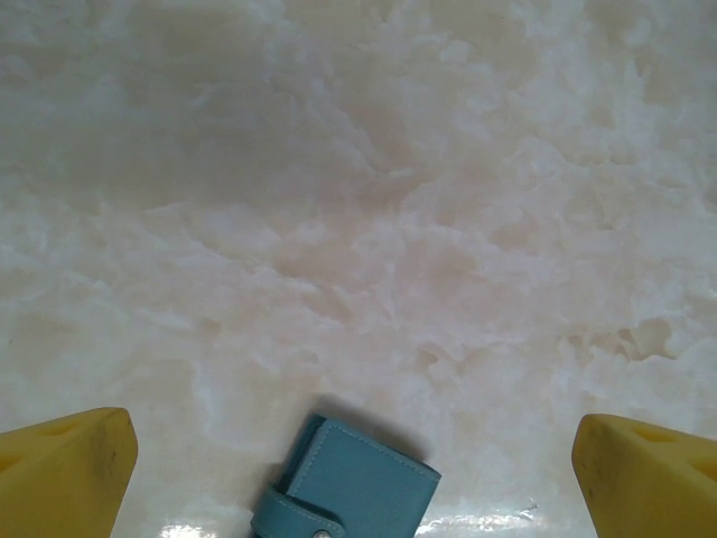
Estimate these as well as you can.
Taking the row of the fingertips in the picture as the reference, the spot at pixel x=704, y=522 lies below it.
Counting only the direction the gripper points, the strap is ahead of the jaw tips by 67 mm.
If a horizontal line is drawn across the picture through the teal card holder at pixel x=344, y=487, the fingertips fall above it.
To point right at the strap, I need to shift 35 mm to the left and 125 mm down.
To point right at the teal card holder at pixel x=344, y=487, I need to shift 5 mm to the left and 120 mm down.
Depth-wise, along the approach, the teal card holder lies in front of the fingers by 80 mm.
